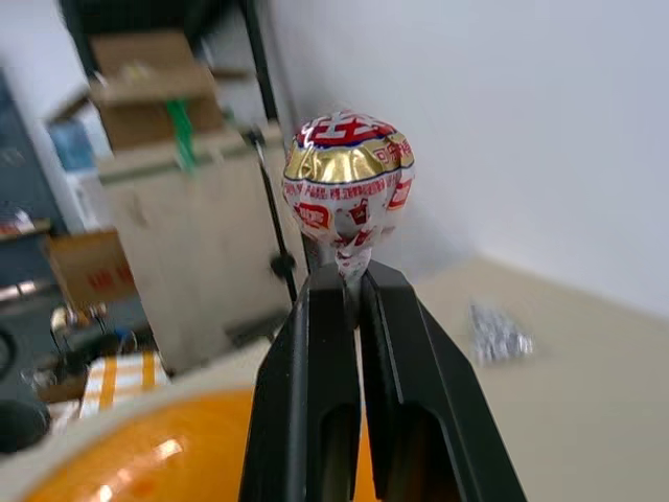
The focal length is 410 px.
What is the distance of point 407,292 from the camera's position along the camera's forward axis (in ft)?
0.26

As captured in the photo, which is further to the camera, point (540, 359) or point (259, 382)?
point (540, 359)

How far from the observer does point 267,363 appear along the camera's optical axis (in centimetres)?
6.6

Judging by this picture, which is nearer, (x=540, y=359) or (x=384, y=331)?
(x=384, y=331)

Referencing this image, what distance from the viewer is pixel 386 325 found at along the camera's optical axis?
0.07 m

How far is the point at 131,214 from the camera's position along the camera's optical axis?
85.4 centimetres

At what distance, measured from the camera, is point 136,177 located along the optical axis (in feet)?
2.77

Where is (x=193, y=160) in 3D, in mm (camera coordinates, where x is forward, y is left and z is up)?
(878, 288, 193)

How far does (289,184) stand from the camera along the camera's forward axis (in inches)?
3.23

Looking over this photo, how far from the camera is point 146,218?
867 mm

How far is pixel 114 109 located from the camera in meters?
0.90

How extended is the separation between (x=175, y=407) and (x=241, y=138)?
31.09 inches

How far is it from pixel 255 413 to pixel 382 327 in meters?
0.03

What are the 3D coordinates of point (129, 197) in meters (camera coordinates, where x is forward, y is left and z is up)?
(0.847, 0.413, 0.111)

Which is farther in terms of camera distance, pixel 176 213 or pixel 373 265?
pixel 176 213

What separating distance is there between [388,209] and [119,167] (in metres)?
0.89

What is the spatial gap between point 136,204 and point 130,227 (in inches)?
1.97

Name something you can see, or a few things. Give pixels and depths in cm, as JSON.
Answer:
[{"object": "lollipop", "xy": [350, 177], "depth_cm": 7.4}]
